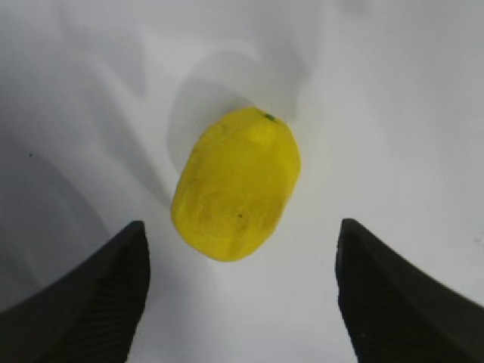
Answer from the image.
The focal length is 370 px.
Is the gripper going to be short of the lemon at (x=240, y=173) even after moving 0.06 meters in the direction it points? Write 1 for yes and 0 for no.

0

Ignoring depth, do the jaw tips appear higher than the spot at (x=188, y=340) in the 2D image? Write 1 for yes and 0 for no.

1

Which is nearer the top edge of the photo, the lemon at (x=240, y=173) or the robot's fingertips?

the lemon at (x=240, y=173)

